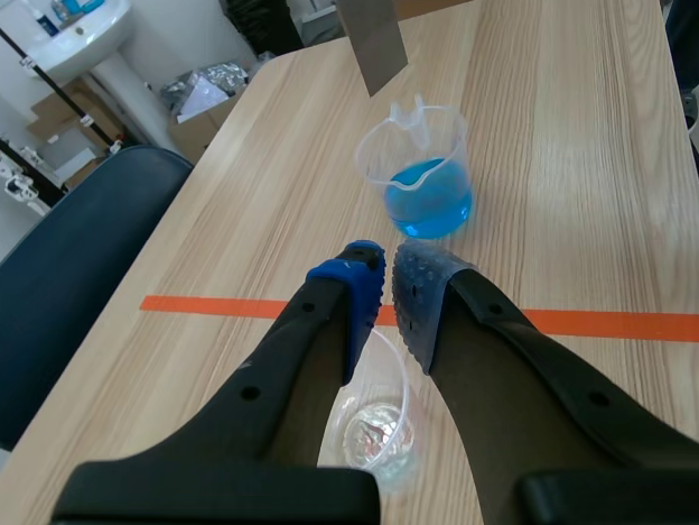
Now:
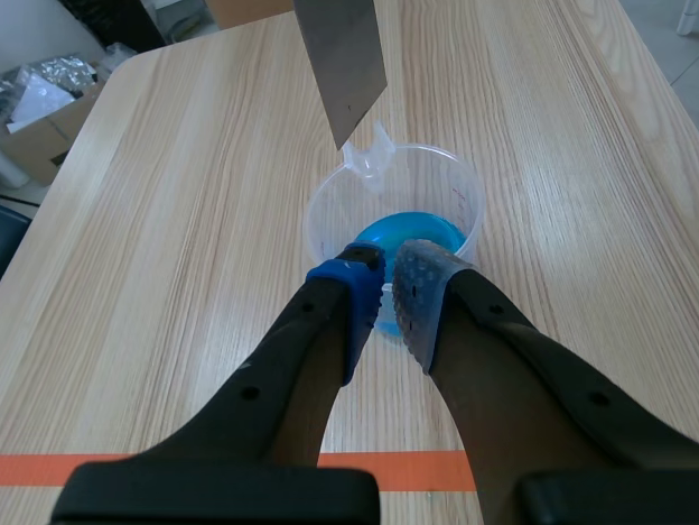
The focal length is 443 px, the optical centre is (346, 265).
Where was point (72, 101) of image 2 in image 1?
[226, 99]
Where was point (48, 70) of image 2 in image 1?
[212, 73]
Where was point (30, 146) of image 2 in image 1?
[191, 134]
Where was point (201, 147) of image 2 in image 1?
[312, 120]
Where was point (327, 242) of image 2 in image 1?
[373, 170]
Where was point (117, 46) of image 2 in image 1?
[266, 54]
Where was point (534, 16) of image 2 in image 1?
[585, 22]
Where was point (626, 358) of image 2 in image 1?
[566, 260]
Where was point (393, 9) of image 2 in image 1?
[474, 19]
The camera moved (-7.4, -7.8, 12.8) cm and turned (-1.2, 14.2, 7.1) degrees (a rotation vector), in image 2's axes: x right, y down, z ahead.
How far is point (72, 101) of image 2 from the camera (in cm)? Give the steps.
In image 1: (226, 99)
Lens distortion: small
Without the rotation = (226, 99) rotated by (1.2, -14.2, -7.1) degrees = (72, 94)
Disparity in y = 94 - 101 = -7 px, too small to triangulate
Estimated depth ≈ 182.1 cm
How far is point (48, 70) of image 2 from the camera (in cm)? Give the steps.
In image 1: (212, 73)
Lens distortion: small
Without the rotation = (212, 73) rotated by (1.2, -14.2, -7.1) degrees = (50, 65)
Disparity in y = 65 - 70 = -5 px, too small to triangulate
Estimated depth ≈ 187.8 cm
